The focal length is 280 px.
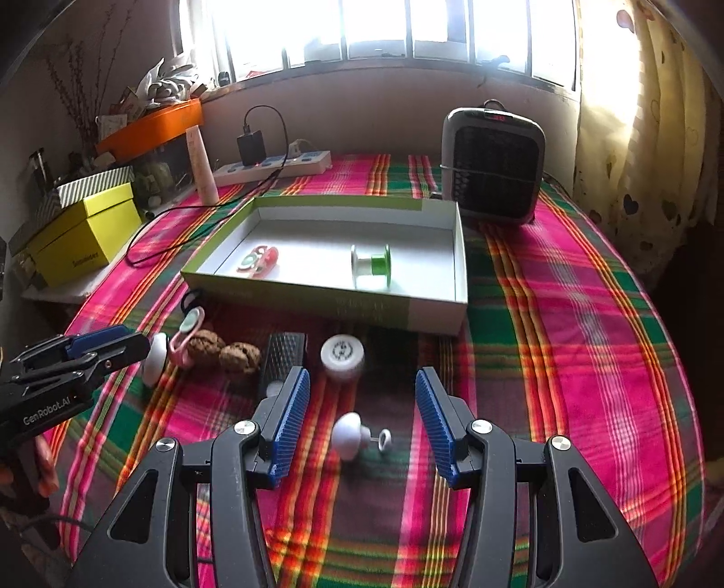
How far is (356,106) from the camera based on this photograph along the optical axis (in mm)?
492

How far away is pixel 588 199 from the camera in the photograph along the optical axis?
49.5 cm

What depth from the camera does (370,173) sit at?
1.434ft

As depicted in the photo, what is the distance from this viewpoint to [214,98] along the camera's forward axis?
0.479 m

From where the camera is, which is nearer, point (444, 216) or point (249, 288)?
point (249, 288)

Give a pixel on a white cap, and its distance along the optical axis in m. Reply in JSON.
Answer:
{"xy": [343, 354], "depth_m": 0.167}

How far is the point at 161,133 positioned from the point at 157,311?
16.93 inches

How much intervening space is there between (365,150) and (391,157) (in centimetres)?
9.2

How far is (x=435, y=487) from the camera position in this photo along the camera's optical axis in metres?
0.121

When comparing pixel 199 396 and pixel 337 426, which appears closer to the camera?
pixel 337 426

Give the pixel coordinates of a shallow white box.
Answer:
[459, 266]

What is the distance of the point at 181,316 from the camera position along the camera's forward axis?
225 millimetres

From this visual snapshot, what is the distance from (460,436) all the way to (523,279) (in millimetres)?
206

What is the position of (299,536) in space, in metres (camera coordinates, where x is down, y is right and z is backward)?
(0.122, -0.032, -0.105)

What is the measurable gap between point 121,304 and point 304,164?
364 mm

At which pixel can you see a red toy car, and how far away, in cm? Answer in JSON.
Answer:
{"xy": [260, 261], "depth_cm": 23.8}

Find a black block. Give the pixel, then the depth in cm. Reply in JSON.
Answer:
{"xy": [283, 357], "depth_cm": 16.3}

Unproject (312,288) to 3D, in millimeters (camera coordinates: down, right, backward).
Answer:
(-10, -32, -186)

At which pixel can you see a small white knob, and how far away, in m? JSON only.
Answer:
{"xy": [347, 434], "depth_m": 0.127}

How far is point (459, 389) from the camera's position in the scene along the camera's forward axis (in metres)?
0.162

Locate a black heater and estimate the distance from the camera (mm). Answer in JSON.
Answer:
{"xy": [495, 165], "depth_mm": 241}

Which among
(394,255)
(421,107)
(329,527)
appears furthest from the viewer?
(421,107)

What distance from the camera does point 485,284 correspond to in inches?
8.90
